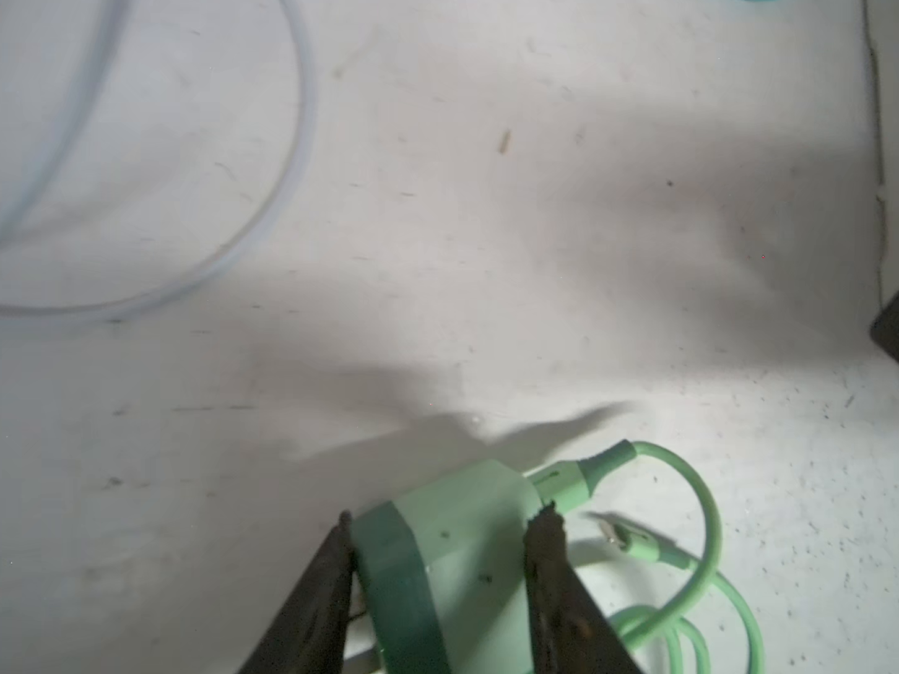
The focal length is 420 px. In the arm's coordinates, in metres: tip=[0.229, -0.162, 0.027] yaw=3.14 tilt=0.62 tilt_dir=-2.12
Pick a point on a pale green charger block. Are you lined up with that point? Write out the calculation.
Pale green charger block: pixel (461, 561)
Spot straight below the gripper: (432, 547)
Error right in the image ≈ 0.002 m
Error up in the image ≈ 0.002 m
Image right, in the arm's axes = (cos(yaw), sin(yaw)) = (cos(3.14), sin(3.14)) = (-1.000, 0.002)
Image up, in the arm's axes = (-sin(yaw), cos(yaw)) = (-0.002, -1.000)
Move = error right × image right + error up × image up = 0.002 × (-1.000, 0.002) + 0.002 × (-0.002, -1.000) = (-0.002, -0.002) m
New position = tip + move = (0.229, -0.162) + (-0.002, -0.002) = (0.227, -0.164) m
Length of the move = √((-0.002)² + (-0.002)²) = 0.003 m
Lined up (within 0.02 m)? 0.003 < 0.02, so yes
